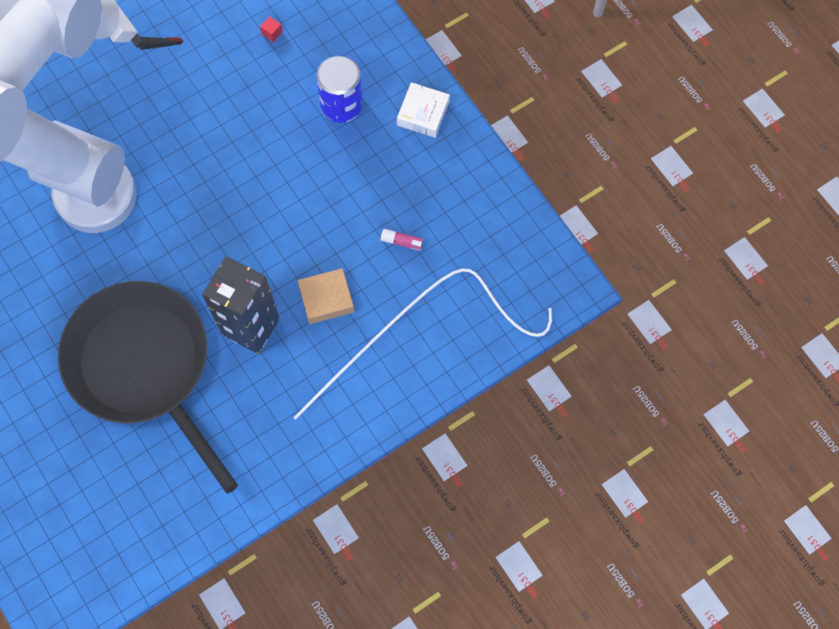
What is the distance between the camera and the box located at [423, 110]? Answer: ~2.02 metres
What's the range from the camera to the spot at pixel [646, 241]? Answer: ~2.92 metres
I'd like the distance from the camera to the can located at [339, 88]. Answer: ~1.94 metres
which is nearer, the spot at pixel [358, 510] or the spot at pixel [345, 458] Answer: the spot at pixel [345, 458]
Determine the distance from the box located at [423, 110] to the can located at [339, 88]. Answer: ~0.16 metres
So how far is the spot at pixel [345, 458] from the spot at pixel [160, 103]? Answer: ~0.72 metres
